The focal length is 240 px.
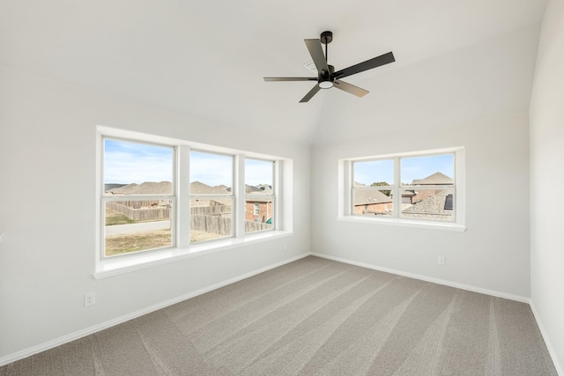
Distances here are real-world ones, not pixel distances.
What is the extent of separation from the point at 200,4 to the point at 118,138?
1.79m

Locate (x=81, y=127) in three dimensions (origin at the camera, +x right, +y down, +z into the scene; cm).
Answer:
(-195, -59, 238)

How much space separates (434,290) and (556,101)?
2603 mm

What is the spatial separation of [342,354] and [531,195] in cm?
295

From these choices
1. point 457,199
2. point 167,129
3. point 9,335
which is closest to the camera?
point 9,335

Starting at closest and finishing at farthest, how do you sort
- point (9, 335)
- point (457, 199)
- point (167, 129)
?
point (9, 335) → point (167, 129) → point (457, 199)

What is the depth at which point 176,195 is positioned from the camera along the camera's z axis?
3.46m

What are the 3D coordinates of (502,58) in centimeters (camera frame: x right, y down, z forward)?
(243, -143, 270)

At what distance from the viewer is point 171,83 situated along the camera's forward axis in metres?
2.72

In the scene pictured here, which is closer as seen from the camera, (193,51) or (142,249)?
(193,51)

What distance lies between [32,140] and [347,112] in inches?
154

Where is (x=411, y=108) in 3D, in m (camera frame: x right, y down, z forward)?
(1.90, -1.17, 3.61)

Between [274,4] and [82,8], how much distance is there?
1.52m

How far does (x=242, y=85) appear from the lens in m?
3.16

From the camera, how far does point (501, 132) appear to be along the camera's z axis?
323 centimetres

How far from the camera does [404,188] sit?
14.3 feet

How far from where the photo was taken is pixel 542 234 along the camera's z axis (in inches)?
96.3

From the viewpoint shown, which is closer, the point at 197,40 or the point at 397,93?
the point at 197,40

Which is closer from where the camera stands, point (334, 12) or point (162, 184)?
point (334, 12)

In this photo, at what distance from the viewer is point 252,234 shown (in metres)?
4.56

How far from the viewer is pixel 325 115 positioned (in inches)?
171

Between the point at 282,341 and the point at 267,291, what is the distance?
1115 mm

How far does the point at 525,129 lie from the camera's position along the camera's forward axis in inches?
121
